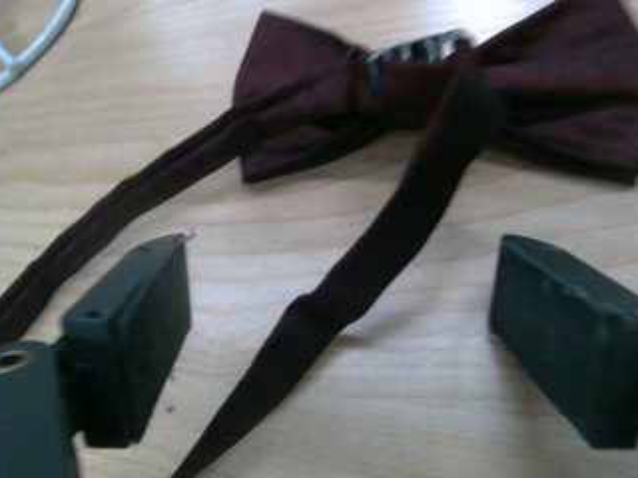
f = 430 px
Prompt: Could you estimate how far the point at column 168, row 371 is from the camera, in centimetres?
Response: 8.5 cm

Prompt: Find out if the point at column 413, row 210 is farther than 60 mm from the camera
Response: yep

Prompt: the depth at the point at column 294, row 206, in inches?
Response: 5.4 in

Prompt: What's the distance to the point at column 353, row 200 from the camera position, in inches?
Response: 5.3 in

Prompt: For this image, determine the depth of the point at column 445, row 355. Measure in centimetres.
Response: 10.9 cm

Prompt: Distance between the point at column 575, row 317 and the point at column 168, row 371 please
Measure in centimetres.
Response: 7.3 cm

